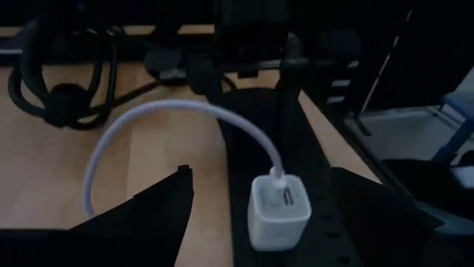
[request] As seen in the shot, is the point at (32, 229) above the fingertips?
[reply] No.
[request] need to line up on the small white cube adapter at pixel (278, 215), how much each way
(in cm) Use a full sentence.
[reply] For a straight-on approach to the small white cube adapter at pixel (278, 215), shift the end effector 1.5 cm to the right and 4.4 cm down.
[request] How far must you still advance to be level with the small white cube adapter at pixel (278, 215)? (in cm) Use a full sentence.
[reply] Along the tool axis, the small white cube adapter at pixel (278, 215) sits beyond the tool tip by 2.9 cm.
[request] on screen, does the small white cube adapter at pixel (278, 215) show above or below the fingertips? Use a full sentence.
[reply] In the picture, the small white cube adapter at pixel (278, 215) is below the fingertips.
